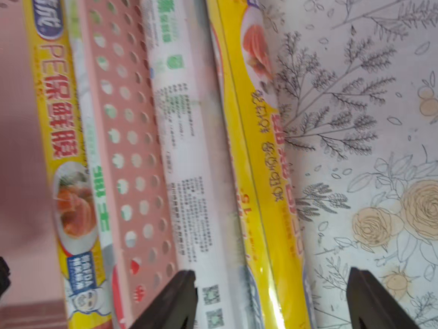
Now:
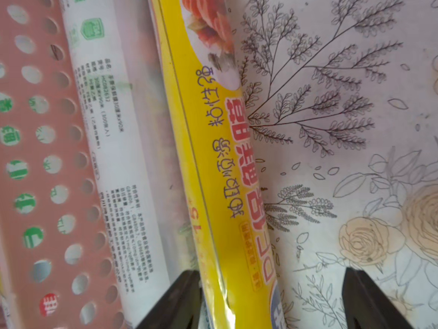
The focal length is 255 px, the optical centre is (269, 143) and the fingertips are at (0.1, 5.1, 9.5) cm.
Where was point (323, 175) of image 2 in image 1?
[339, 175]
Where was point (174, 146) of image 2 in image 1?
[228, 150]
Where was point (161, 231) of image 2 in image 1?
[217, 214]
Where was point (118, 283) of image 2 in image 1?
[180, 256]
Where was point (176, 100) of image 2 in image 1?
[235, 113]
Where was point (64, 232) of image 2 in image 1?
[143, 213]
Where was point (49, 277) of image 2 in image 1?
[136, 245]
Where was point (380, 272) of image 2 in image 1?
[386, 251]
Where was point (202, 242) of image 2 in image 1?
[251, 221]
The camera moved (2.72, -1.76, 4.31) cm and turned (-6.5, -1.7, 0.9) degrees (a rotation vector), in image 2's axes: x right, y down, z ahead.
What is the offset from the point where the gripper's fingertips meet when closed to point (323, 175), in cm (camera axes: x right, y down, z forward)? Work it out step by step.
Match in image 1: (339, 175)
Lens distortion: small
Corrected for the turn = (339, 175) rotated by (6.5, 1.7, -0.9) degrees = (347, 145)
Shift in y = 145 − 175 = -30 px
Pixels from centre = 145 − 143 = 2 px
Depth = (focal length × move down − pixels from centre × move ahead) ÷ shift = (255 × (-1.76) − 2 × 4.31) ÷ (-30) = (-448.8 − 8.62) ÷ (-30) = -457.42 ÷ (-30) = 15.2 cm
Right of the camera = (x − centre x) × depth ÷ focal length = (323 − 269) × 15.2 ÷ 255 = 3.2 cm
Down from the camera = (y − centre y) × depth ÷ focal length = (175 − 143) × 15.2 ÷ 255 = 1.9 cm
From the fingertips = (right, down, depth) − fingertips = (3.2, 1.9, 15.2) − (0.1, 5.1, 9.5) = (3.1, -3.2, 5.7) cm
Between the fingers? no
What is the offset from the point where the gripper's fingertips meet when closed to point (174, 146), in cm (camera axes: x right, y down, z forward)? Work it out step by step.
Match in image 1: (228, 150)
Lens distortion: small
Corrected for the turn = (228, 150) rotated by (6.5, 1.7, -0.9) degrees = (236, 122)
Shift in x = 236 − 174 = 62 px
Pixels from centre = 236 − 269 = -33 px
Depth = (focal length × move right − pixels from centre × move ahead) ÷ shift = (255 × 2.72 − (-33) × 4.31) ÷ 62 = (693.6 − (-142.23)) ÷ 62 = 835.83 ÷ 62 = 13.5 cm
Right of the camera = (x − centre x) × depth ÷ focal length = (174 − 269) × 13.5 ÷ 255 = -5.0 cm
Down from the camera = (y − centre y) × depth ÷ focal length = (146 − 143) × 13.5 ÷ 255 = 0.2 cm
From the fingertips = (right, down, depth) − fingertips = (-5.0, 0.2, 13.5) − (0.1, 5.1, 9.5) = (-5.1, -4.9, 4.0) cm
Between the fingers? no
